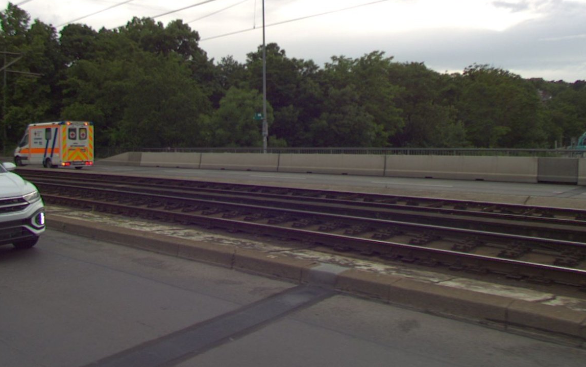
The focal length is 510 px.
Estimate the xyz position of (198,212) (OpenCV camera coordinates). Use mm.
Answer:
(-2078, 623, 11241)

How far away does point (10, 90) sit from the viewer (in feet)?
162

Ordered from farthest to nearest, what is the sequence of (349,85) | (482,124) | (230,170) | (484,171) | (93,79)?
(482,124), (93,79), (349,85), (230,170), (484,171)

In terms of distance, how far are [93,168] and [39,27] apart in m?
30.9

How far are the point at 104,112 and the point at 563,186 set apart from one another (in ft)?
128

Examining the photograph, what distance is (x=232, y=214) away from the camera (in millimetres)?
10486

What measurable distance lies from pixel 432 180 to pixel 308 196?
8.41m

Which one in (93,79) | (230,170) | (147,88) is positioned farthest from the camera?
(93,79)

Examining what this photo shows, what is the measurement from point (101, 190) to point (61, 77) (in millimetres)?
39119

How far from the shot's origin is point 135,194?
1506 centimetres

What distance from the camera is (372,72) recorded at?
50.2 m

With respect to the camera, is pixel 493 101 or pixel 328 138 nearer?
pixel 328 138

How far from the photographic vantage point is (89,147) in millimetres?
26999

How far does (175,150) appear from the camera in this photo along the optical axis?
117 feet

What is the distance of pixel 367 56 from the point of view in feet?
168

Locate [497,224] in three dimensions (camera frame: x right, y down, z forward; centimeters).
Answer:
(330, 62, 849)

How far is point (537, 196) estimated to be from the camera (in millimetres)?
14144

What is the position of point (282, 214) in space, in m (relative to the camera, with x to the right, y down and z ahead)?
(-0.22, 0.60, 10.18)

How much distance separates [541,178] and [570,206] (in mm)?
7758

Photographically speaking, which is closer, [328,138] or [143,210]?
[143,210]

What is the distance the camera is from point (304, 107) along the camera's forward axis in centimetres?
4317

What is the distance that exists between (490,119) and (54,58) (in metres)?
59.7
